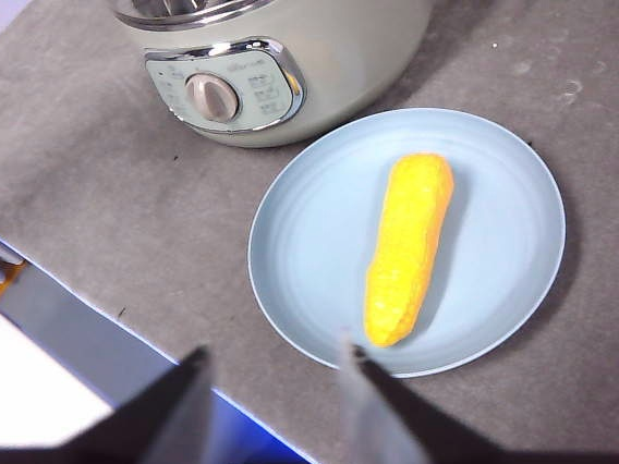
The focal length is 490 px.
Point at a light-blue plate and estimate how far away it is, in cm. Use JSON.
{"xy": [317, 217], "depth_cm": 36.8}
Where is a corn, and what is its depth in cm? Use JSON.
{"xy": [421, 182], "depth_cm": 30.7}
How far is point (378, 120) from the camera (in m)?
0.37
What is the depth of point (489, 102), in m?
0.37
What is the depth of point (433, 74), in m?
0.40
